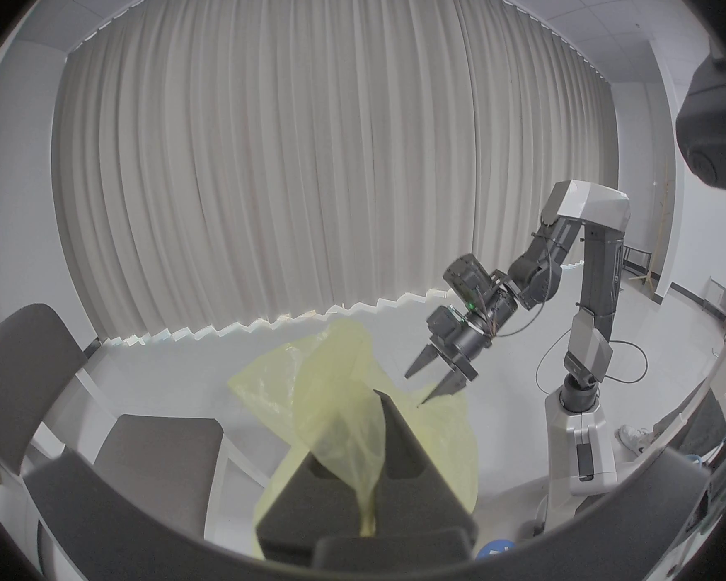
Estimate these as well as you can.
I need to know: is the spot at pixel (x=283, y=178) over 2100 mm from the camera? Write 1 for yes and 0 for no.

0

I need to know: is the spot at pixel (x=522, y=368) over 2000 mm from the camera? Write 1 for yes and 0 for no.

0

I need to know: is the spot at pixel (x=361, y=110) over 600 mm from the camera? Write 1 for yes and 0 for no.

1

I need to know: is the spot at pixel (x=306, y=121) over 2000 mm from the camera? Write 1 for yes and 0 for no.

0

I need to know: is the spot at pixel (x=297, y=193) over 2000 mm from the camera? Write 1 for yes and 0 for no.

0

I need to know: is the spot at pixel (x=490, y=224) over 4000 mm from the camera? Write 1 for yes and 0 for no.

0

